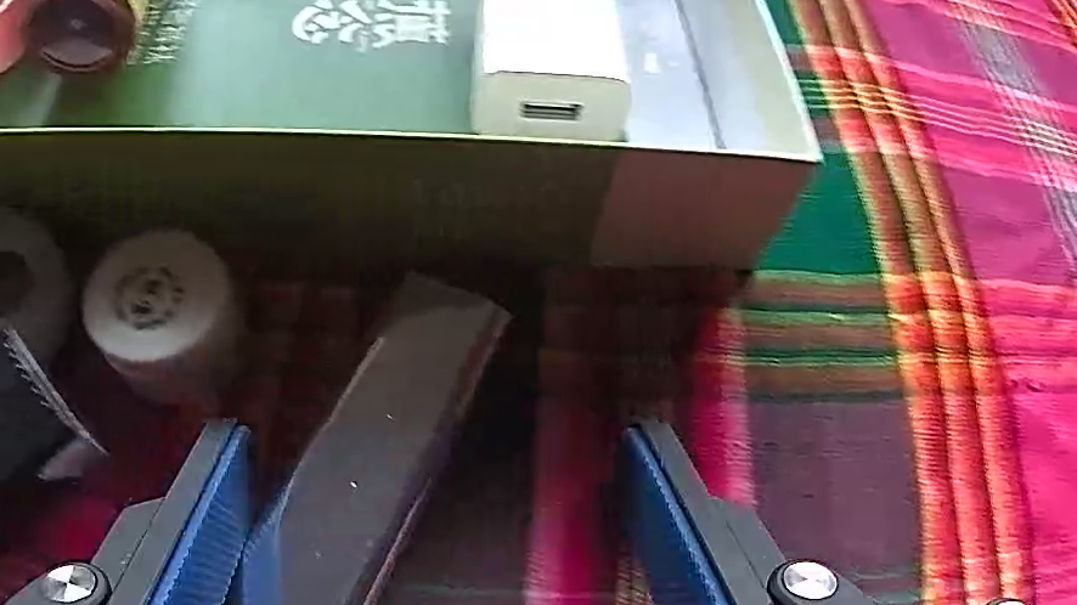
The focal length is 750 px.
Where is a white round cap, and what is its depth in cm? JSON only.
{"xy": [163, 314], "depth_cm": 11.9}
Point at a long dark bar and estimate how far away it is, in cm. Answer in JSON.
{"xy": [370, 478], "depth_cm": 11.2}
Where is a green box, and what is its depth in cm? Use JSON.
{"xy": [242, 192], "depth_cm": 12.9}
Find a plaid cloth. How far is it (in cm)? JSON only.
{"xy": [984, 186], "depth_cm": 15.9}
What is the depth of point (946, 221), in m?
0.152
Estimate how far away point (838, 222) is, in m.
0.152
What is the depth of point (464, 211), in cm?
13.1
